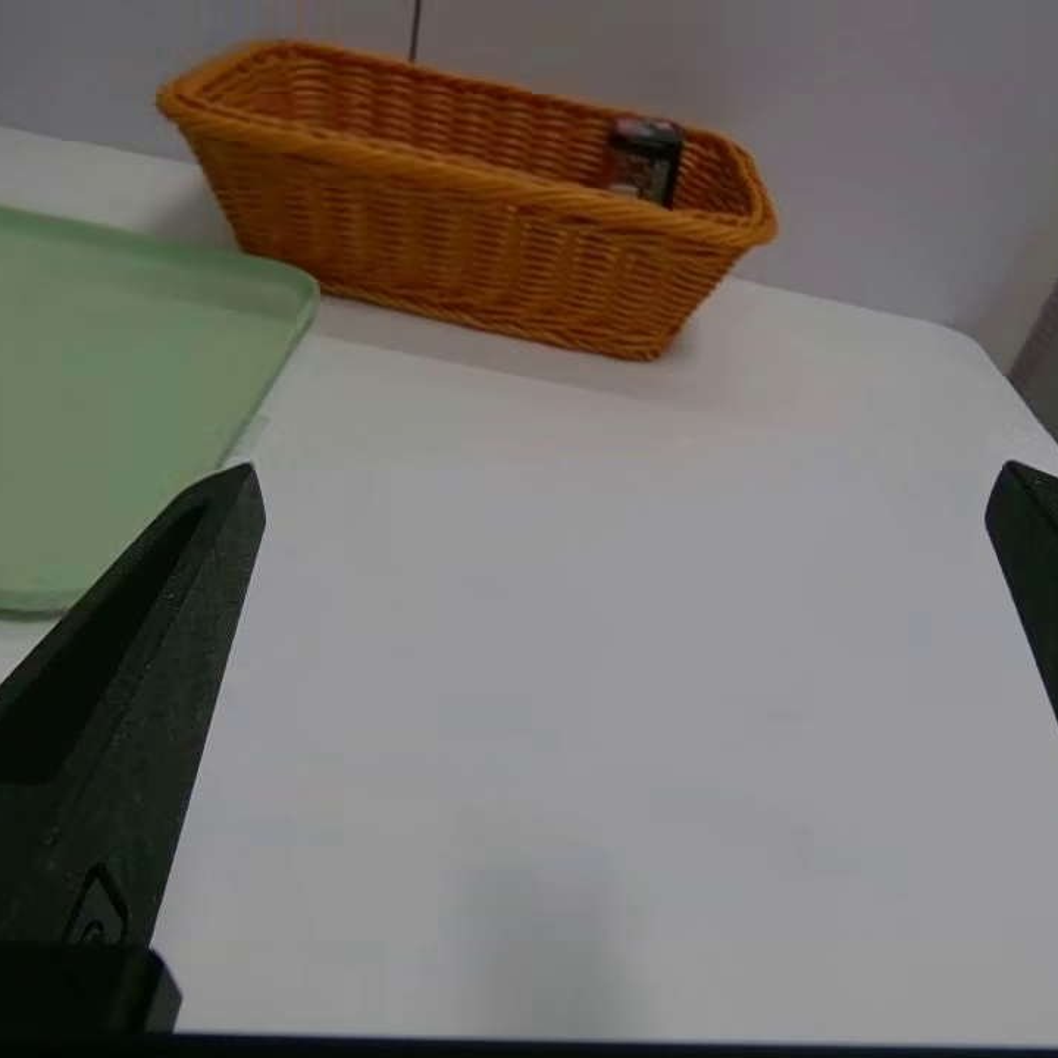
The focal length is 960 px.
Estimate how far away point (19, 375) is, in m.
0.367
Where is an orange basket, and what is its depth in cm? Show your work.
Position in the image: (475, 221)
Edge pixels: (159, 111), (731, 271)
Size in the image = sqrt((731 - 159)^2 + (271 - 111)^2) = 594 px
Real size ≈ 26.5 cm
Distance from the camera = focal length * real size / size in the image = 960 * 26.5 / 594 = 42.8 cm
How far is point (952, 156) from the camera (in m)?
0.597
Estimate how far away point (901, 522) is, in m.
0.419
